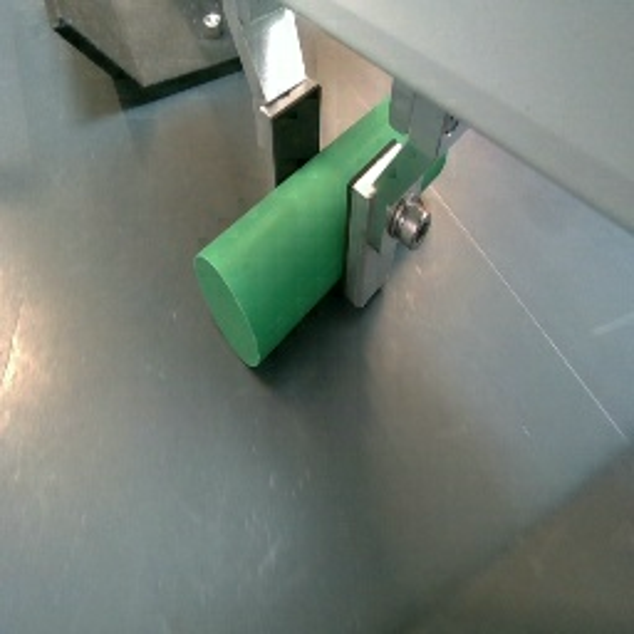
Estimate the true distance between the spot at pixel (461, 511) and the spot at pixel (167, 437). Roughly is fine. Write numbers in words.
=> nine centimetres
Out of the spot at pixel (461, 511) and the spot at pixel (323, 169), which one is the farther away?
=> the spot at pixel (323, 169)
In this picture, how far from the camera is the spot at pixel (167, 437)? Roughly is fine. Write numbers in words.
=> twelve centimetres
Taking depth into account, what's the distance between the spot at pixel (513, 115) and the spot at pixel (115, 315)? Roughly is fine. Write numbers in words.
=> thirteen centimetres
Estimate the distance from the camera to the spot at pixel (588, 464). Roughly is fine. Write numbers in words.
=> twelve centimetres
what depth is the spot at pixel (513, 115) at
Roughly is fine. Write numbers in words.
=> six centimetres
